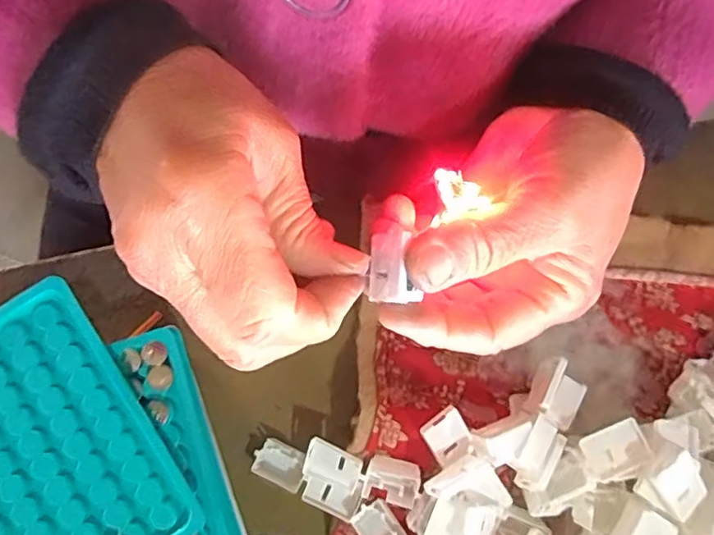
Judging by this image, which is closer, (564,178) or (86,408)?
(564,178)

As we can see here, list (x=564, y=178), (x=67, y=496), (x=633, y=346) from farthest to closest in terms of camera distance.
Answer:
1. (x=633, y=346)
2. (x=67, y=496)
3. (x=564, y=178)

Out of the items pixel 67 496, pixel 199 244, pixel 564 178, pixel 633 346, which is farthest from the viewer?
pixel 633 346

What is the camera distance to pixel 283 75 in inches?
9.88

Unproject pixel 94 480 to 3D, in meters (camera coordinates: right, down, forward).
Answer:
(-0.114, 0.092, 0.252)

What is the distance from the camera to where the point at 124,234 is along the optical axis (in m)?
0.182

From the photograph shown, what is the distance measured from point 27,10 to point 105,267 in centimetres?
14.5

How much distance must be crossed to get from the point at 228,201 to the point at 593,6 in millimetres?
181

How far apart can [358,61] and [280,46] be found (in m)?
0.033

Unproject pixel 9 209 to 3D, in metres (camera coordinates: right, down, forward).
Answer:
(-0.627, -0.105, 1.047)

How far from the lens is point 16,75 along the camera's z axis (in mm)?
202

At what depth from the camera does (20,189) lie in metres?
1.052

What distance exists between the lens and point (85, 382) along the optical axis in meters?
0.259

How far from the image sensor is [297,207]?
20.7cm

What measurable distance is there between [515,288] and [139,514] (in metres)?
0.188

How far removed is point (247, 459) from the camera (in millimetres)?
296

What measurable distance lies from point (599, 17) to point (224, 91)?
0.161 m

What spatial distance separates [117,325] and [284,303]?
0.165 meters

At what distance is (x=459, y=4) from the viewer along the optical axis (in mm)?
225

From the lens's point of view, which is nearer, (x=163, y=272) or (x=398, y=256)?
(x=163, y=272)

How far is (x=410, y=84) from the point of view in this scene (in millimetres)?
277

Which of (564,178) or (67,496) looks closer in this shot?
(564,178)

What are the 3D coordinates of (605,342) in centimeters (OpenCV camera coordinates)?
(12.8, 3.9, 30.0)
